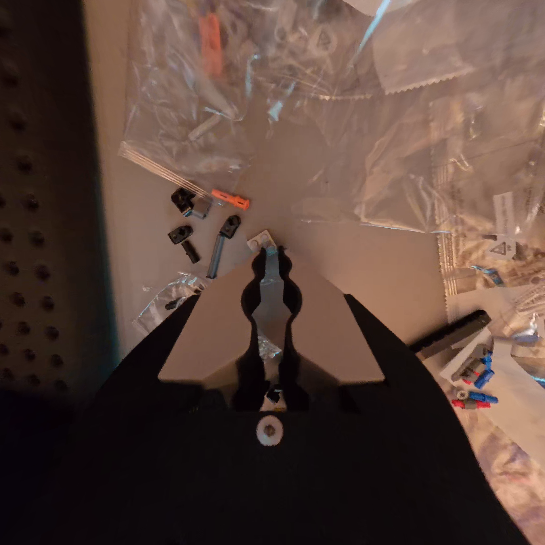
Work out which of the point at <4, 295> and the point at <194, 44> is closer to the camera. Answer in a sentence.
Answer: It's the point at <194, 44>.
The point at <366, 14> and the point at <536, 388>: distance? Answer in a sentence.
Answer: I'd say 0.241 meters.
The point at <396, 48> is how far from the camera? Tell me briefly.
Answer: Maybe 0.117 meters.
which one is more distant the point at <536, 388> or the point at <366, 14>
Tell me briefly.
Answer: The point at <536, 388>.
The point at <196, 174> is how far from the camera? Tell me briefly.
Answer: Looks like 0.148 meters.
